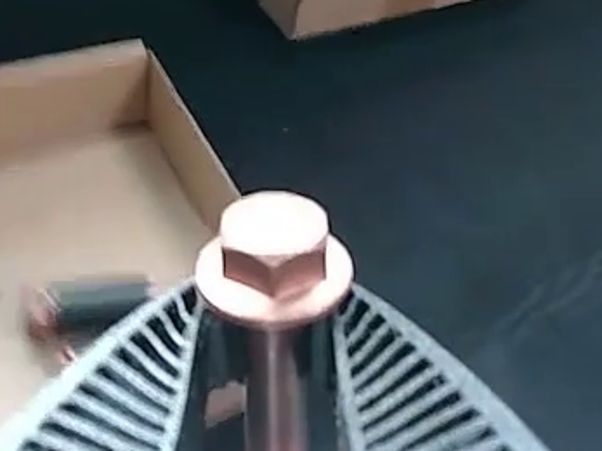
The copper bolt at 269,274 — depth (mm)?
106

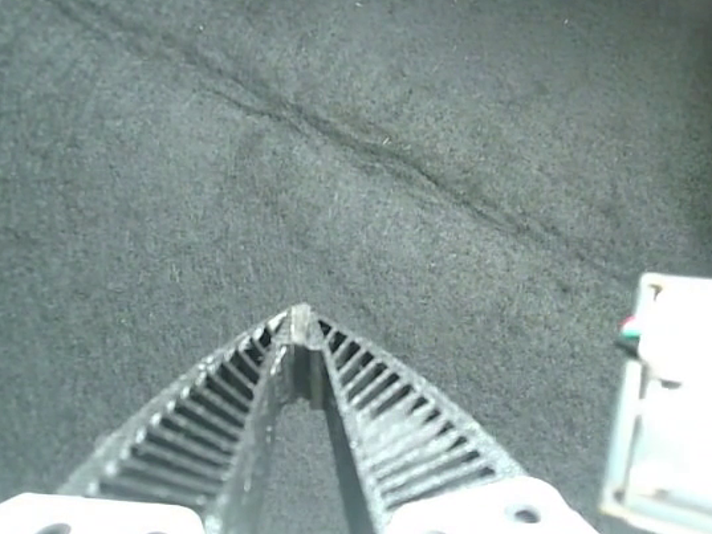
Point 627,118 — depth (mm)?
204

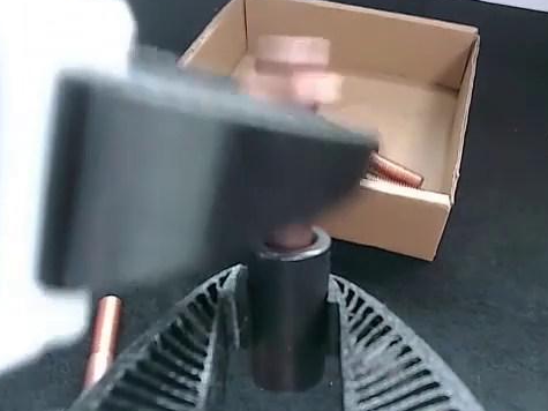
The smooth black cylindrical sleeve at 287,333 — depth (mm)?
118

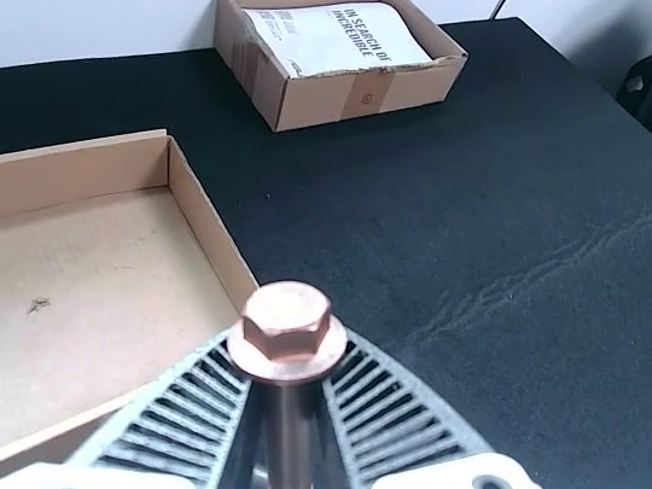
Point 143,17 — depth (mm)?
398

